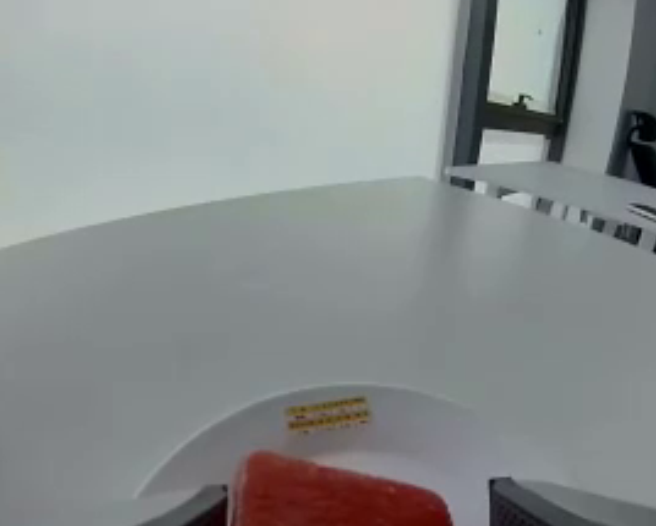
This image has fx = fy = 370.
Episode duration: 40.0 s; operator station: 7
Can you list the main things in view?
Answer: Red object, white plate, yellow-marked sticker, gripper fingers, tables, dark frame, wall
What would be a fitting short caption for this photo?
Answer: Gripper at a red object on a table
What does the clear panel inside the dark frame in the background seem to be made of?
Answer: Glass
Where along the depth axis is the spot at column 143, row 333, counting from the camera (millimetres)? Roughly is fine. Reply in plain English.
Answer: I'd say 227 millimeters.
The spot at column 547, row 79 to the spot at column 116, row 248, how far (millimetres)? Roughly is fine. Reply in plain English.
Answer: Roughly 1944 millimeters.
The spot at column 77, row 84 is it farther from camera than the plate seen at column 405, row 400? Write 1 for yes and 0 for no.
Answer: 1
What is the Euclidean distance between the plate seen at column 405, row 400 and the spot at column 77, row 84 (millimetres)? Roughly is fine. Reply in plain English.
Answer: 797 millimeters or so.
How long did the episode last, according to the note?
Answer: The episode lasted 40.0 s.
